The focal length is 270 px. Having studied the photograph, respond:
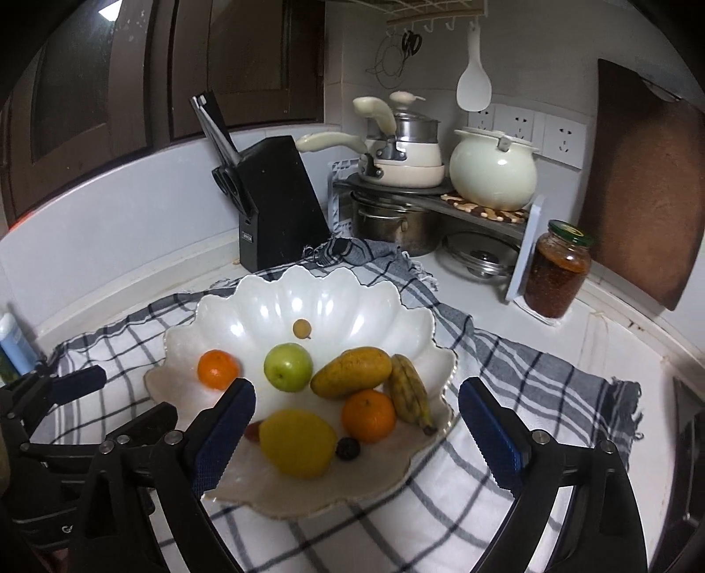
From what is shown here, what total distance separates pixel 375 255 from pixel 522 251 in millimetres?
247

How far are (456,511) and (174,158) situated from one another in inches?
23.72

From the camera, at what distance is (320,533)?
0.156 meters

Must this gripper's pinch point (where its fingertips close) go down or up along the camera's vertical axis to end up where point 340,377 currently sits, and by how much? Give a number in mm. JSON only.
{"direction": "down", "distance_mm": 27}

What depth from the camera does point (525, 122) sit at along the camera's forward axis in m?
0.361

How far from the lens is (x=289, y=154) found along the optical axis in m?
0.374

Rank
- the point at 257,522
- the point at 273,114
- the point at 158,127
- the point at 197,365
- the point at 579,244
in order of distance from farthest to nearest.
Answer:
1. the point at 273,114
2. the point at 158,127
3. the point at 579,244
4. the point at 197,365
5. the point at 257,522

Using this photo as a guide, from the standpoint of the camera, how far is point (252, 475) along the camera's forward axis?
18.2 cm

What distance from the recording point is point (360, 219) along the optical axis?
0.513 metres

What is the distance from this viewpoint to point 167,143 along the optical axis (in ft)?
1.160

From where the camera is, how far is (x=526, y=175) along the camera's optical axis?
1.093ft

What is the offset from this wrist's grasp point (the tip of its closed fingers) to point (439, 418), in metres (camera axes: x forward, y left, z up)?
(0.051, -0.060, -0.048)

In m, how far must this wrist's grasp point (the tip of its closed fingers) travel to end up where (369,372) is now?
0.098

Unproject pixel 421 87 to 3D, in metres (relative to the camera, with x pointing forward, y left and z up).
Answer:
(0.460, -0.149, 0.491)

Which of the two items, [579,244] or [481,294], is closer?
[579,244]

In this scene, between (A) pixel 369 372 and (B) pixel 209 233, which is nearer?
(A) pixel 369 372

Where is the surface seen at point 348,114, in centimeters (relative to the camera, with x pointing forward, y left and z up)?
(51.5, 1.7, 43.3)

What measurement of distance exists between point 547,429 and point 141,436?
1.123 feet

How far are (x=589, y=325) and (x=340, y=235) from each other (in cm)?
53.1

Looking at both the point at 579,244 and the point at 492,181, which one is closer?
the point at 579,244

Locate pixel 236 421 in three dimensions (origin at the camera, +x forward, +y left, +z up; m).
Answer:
(0.090, 0.046, -0.045)

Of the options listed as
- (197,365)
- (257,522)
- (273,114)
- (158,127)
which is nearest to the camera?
(257,522)

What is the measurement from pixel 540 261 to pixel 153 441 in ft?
1.580

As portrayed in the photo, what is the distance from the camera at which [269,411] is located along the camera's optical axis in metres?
0.244

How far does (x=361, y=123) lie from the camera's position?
0.537 metres

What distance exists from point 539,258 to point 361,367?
0.329 m

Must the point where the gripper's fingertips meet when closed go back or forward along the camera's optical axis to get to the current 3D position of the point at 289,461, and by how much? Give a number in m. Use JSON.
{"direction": "forward", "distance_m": 0.041}
